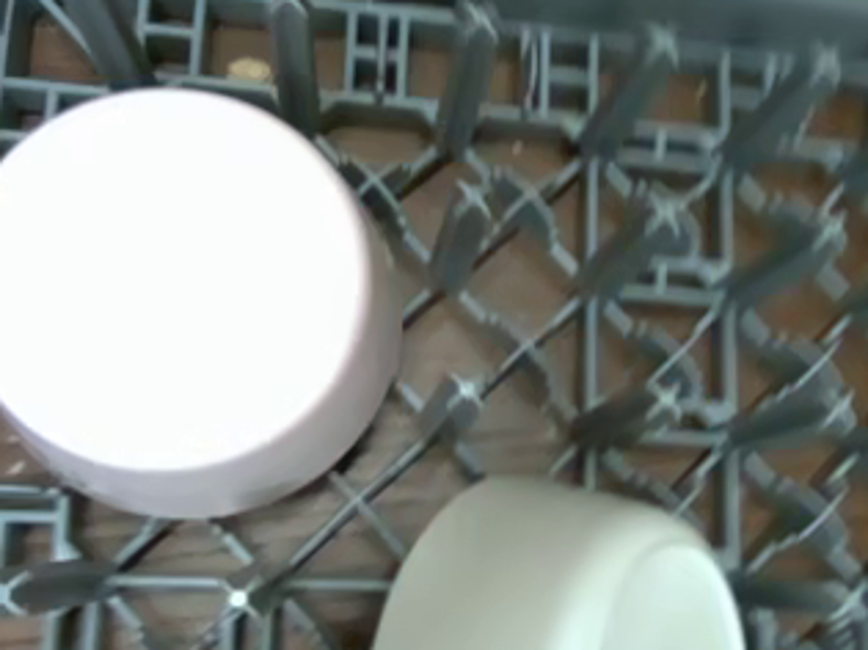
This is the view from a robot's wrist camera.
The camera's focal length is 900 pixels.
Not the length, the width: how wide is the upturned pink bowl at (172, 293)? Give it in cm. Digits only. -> 9.7
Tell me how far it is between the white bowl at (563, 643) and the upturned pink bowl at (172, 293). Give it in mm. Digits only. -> 123
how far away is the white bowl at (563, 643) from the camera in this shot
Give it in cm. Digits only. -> 19.0
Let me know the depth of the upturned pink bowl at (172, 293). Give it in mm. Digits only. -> 214
